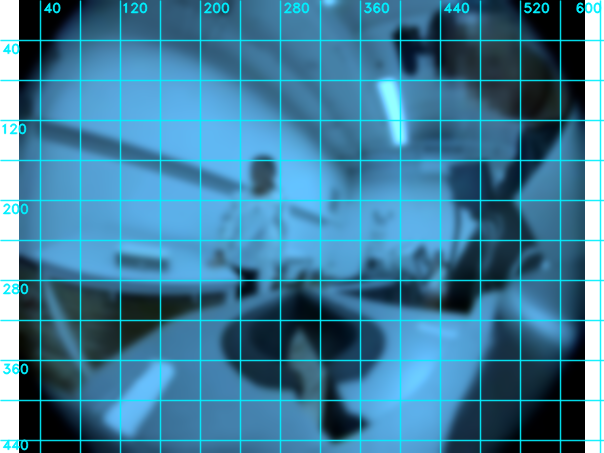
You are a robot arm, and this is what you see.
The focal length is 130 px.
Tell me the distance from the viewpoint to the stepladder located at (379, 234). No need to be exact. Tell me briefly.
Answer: Roughly 2.9 m from the viewpoint.
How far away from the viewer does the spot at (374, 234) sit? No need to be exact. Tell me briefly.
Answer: 3.0 m or so.
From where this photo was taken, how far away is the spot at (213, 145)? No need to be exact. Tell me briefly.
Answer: Depth: 1.1 m.
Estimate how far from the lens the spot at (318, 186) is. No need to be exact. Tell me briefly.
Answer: 2.6 m or so.
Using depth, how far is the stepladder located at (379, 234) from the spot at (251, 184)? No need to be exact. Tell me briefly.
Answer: Roughly 2.9 m in a straight line.
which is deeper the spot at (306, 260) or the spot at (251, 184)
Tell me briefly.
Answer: My answer is the spot at (306, 260).
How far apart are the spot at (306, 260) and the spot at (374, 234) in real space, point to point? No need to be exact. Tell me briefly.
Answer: Just about 2.1 m.
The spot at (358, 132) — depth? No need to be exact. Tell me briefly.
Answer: Estimated at 2.3 m.
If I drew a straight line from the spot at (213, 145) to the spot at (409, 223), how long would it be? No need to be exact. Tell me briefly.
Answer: Just about 3.7 m.
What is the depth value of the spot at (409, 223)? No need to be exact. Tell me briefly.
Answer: It's about 2.5 m away.
